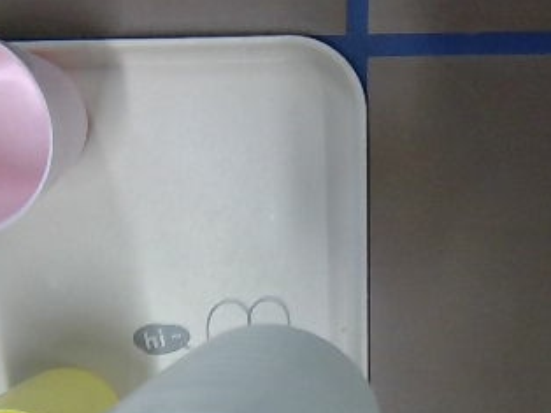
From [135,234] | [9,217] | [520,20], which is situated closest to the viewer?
[9,217]

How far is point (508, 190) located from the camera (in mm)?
389

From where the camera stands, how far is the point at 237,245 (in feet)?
1.313

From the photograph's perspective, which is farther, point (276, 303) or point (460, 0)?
point (276, 303)

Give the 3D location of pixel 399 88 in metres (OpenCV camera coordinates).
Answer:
(0.058, -0.055, 0.385)

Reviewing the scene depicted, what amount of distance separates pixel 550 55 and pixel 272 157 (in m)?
0.138

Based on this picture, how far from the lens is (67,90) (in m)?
0.362

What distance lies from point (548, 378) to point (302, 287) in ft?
0.446

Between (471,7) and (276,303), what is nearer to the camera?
(471,7)

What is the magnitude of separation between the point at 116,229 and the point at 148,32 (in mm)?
93

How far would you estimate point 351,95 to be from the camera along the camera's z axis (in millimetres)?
380

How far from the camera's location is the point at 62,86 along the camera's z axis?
0.353 m

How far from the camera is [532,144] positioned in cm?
38.5

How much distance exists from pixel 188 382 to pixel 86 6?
0.259 meters

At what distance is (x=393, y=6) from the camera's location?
378 mm

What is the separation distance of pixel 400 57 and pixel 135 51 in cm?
12.1

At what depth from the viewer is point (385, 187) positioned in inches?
15.46

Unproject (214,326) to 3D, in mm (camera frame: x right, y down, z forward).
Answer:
(-30, 60, 408)

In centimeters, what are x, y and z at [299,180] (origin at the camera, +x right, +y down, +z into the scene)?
(1.2, -1.2, 39.3)

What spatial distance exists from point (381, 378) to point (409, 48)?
0.536ft

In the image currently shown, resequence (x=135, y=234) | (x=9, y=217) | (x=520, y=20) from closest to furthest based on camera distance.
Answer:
(x=9, y=217)
(x=520, y=20)
(x=135, y=234)

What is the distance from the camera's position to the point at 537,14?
375 millimetres
